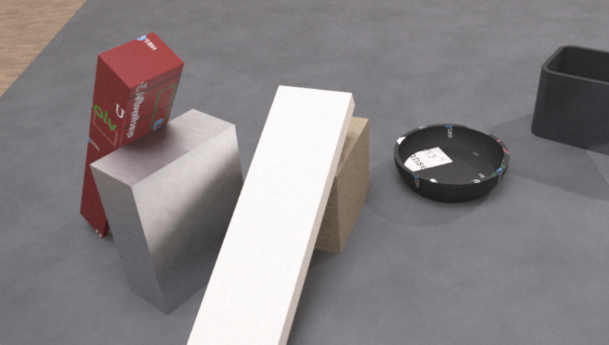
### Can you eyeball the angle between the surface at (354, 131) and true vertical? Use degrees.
90

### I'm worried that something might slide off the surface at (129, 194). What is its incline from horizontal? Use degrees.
89

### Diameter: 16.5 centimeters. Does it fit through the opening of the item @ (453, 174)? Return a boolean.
False

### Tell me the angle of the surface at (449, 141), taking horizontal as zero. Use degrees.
68

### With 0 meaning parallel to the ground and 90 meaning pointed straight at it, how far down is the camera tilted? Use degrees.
34

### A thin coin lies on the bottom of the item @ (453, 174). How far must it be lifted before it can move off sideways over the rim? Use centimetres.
2.0

